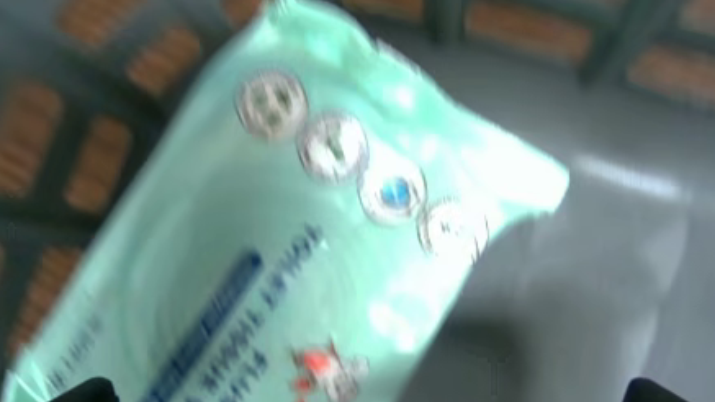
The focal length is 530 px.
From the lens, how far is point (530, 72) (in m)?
0.162

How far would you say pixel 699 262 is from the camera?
0.150 metres

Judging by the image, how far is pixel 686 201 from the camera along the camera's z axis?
152 millimetres

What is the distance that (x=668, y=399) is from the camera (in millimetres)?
81

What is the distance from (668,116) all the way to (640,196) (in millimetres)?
25

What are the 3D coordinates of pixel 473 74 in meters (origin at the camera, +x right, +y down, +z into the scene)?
(0.035, -0.038, 0.163)

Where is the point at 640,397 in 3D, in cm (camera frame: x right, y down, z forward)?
(4.7, 3.3, 8.7)

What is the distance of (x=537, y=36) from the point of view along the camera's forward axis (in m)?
0.162

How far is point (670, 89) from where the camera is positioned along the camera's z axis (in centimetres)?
15.7

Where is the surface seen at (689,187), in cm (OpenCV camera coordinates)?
(9.6, -0.4, 15.2)

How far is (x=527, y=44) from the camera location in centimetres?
16.2

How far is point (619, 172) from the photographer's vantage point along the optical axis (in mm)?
155

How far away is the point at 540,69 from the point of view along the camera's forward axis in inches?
6.36
